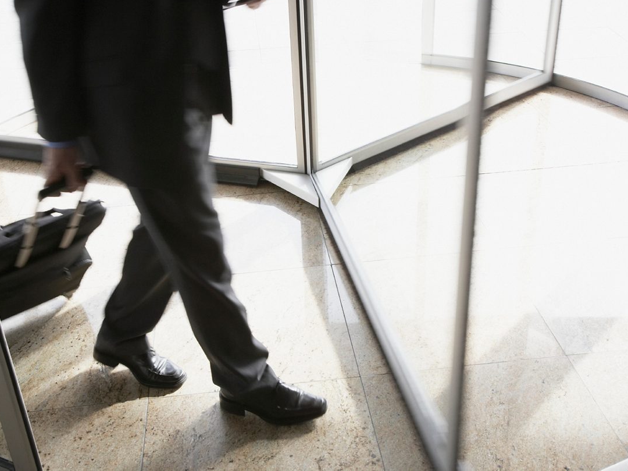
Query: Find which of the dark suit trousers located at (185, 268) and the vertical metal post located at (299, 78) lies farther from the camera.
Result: Farther: the vertical metal post
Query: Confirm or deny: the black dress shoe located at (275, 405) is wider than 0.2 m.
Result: no
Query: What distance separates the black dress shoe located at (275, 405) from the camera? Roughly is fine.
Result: Close to 2.9 m.
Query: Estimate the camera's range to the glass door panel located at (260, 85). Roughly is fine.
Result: Its depth is about 3.9 m.
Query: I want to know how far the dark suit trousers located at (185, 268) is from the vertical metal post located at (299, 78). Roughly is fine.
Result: It's about 1.2 m.
